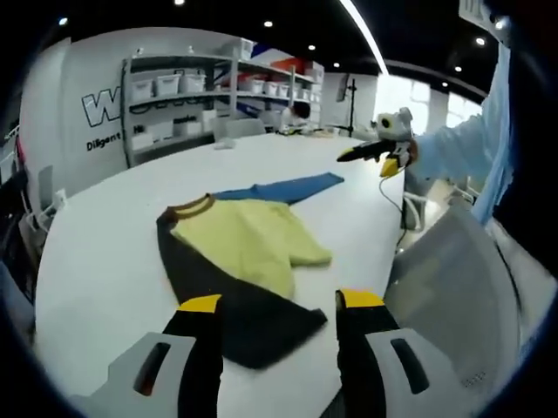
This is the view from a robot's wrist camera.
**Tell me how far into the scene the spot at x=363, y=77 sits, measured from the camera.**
412.2 centimeters

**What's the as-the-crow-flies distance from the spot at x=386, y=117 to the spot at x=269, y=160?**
56.3 centimeters

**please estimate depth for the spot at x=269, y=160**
80.2 centimeters

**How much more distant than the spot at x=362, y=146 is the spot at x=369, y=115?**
417.8 centimeters

